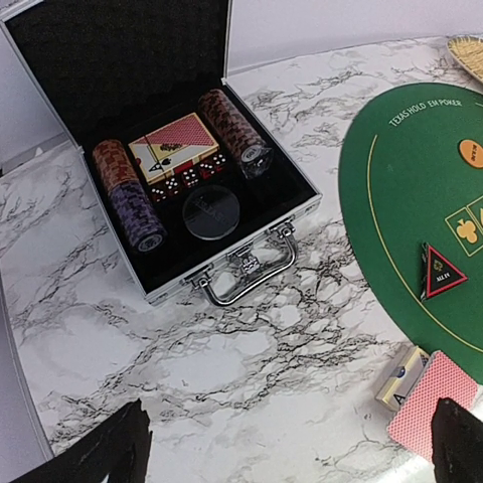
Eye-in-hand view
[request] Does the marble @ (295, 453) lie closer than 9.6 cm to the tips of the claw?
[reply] No.
